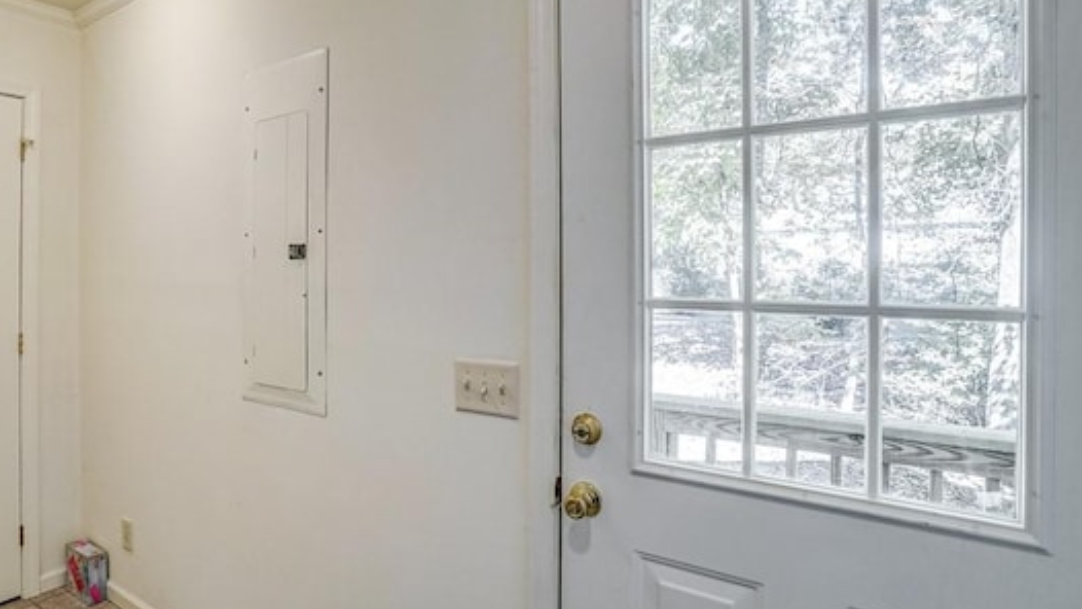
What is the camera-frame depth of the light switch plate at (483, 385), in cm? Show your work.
Edges: (454, 389), (520, 389)
Real size across the line of sight ~ 15.1 cm
Size in the image = 520 - 454 = 66 px
Focal length ~ 590 px
Distance = focal length * real size / size in the image = 590 * 15.1 / 66 = 135.0 cm
